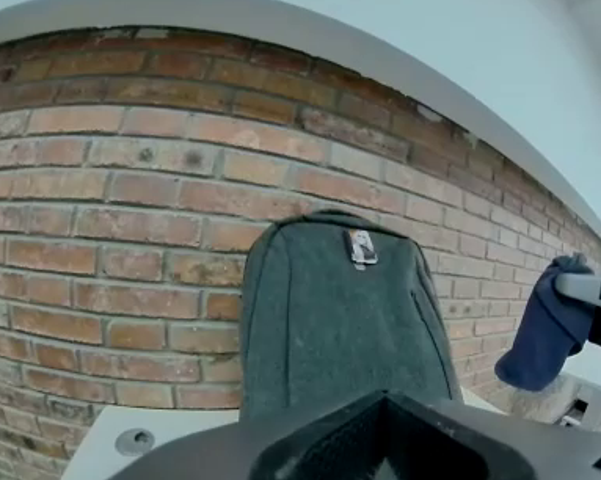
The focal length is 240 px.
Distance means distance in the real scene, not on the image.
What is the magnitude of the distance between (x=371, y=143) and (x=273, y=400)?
466mm

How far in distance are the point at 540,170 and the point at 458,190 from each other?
316 millimetres

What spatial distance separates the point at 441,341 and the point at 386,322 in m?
0.08

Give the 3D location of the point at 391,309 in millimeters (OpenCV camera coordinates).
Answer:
(111, 88, 272)

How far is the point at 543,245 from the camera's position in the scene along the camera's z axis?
0.58m

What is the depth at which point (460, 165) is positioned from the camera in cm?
50.4

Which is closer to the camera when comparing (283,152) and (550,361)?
(550,361)

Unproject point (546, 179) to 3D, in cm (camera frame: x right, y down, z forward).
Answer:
(74.8, -23.6, 48.8)

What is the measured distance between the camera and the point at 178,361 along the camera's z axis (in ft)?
1.26

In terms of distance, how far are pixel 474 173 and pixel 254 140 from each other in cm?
53.5

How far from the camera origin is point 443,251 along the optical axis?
48.9 centimetres

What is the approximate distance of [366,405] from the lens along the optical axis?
0.263ft

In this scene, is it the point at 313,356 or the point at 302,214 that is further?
the point at 302,214

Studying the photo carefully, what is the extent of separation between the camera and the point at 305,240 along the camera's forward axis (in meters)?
0.35

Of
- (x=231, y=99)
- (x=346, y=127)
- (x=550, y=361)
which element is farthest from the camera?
(x=346, y=127)

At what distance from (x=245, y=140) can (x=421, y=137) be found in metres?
0.37

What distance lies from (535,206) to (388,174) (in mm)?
641

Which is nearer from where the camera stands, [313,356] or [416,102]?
[313,356]

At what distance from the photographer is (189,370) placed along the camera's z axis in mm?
386

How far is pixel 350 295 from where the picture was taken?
0.935ft

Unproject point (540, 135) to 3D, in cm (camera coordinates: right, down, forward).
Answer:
(59.3, -31.6, 40.0)

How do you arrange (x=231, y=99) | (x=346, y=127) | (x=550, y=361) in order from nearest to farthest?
(x=550, y=361), (x=231, y=99), (x=346, y=127)

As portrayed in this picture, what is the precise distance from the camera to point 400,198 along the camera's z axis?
470mm
